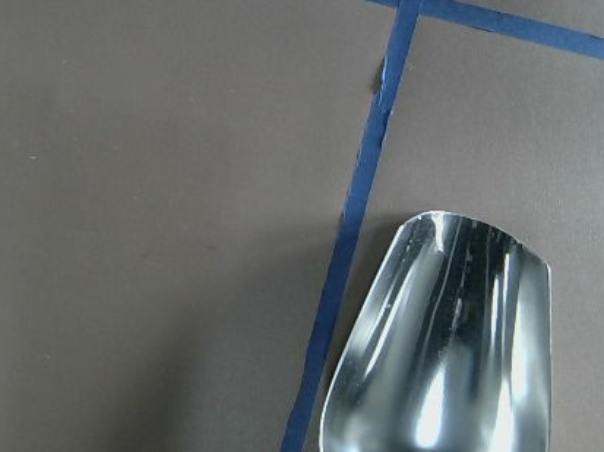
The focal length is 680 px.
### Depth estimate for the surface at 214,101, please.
32.0 cm

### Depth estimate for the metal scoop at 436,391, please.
31.4 cm

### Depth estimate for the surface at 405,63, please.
32.3 cm

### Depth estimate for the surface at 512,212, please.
33.1 cm

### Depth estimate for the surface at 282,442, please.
33.4 cm

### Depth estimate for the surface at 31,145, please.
31.7 cm

